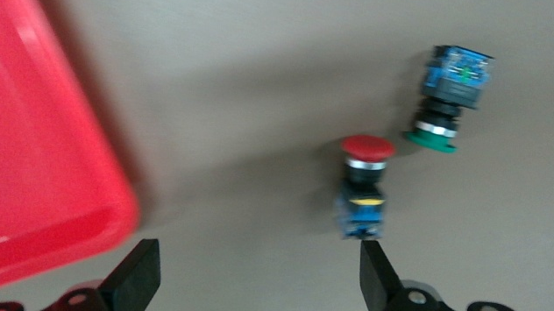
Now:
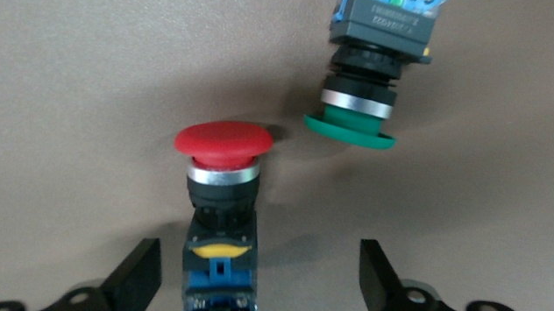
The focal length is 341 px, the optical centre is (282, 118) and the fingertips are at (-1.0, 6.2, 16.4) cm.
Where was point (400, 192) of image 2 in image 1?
[452, 174]
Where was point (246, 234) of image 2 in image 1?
[381, 194]
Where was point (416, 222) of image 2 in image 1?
[461, 191]
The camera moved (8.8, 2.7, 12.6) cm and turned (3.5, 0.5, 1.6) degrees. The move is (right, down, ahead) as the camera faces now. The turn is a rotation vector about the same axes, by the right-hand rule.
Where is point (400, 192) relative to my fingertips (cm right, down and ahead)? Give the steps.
Same point in image 1: (452, 174)
Lens distortion: small
With the camera's turn undone = (452, 174) rotated by (-3.5, -0.5, -1.6) degrees = (452, 191)
Shift in x = 452 - 400 = 52 px
Pixels from centre = 452 - 282 = 170 px
Depth = (focal length * move right - pixels from centre * move ahead) / shift = (341 * 8.8 - 170 * 12.6) / 52 = (3000.8 - 2142) / 52 = 858.8 / 52 = 16.5 cm
Right of the camera = (x - centre x) * depth / focal length = (400 - 282) * 16.5 / 341 = 5.7 cm
Down from the camera = (y - centre y) * depth / focal length = (192 - 118) * 16.5 / 341 = 3.6 cm
Offset = (right, down, depth) - fingertips = (5.7, 3.6, 16.5) - (-1.0, 6.2, 16.4) = (6.7, -2.6, 0.1) cm
If I closed now, would that point be between the fingertips? no
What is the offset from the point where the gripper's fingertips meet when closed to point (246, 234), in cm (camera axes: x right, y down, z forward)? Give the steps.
Same point in image 1: (381, 194)
Lens distortion: small
With the camera's turn undone = (381, 194) rotated by (-3.5, -0.5, -1.6) degrees = (382, 213)
Shift in x = 382 - 246 = 136 px
Pixels from centre = 382 - 282 = 100 px
Depth = (focal length * move right - pixels from centre * move ahead) / shift = (341 * 8.8 - 100 * 12.6) / 136 = (3000.8 - 1260) / 136 = 1740.8 / 136 = 12.8 cm
Right of the camera = (x - centre x) * depth / focal length = (246 - 282) * 12.8 / 341 = -1.4 cm
Down from the camera = (y - centre y) * depth / focal length = (234 - 118) * 12.8 / 341 = 4.4 cm
Offset = (right, down, depth) - fingertips = (-1.4, 4.4, 12.8) - (-1.0, 6.2, 16.4) = (-0.4, -1.8, -3.6) cm
If I closed now, would that point be between the fingertips? no
